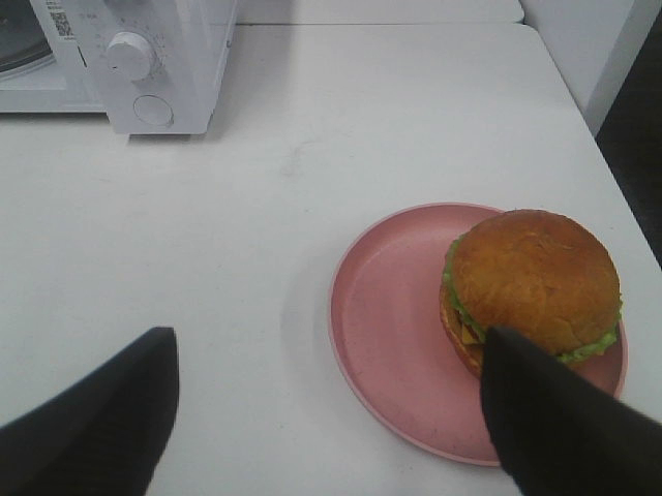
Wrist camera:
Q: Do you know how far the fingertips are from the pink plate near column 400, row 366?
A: Roughly 256 millimeters.
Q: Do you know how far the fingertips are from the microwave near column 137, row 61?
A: Roughly 394 millimeters.
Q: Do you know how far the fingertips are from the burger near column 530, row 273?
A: Roughly 213 millimeters.
